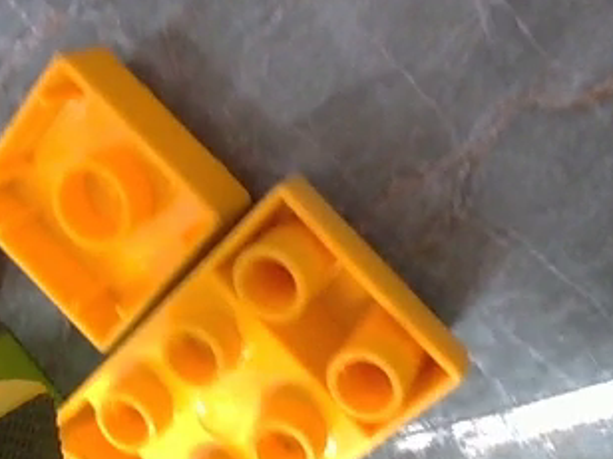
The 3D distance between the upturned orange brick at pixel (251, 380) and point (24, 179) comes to 4.5 centimetres.
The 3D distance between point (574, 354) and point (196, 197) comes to 5.5 centimetres.
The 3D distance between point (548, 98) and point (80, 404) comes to 7.8 centimetres.
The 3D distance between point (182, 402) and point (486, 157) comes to 5.2 centimetres.
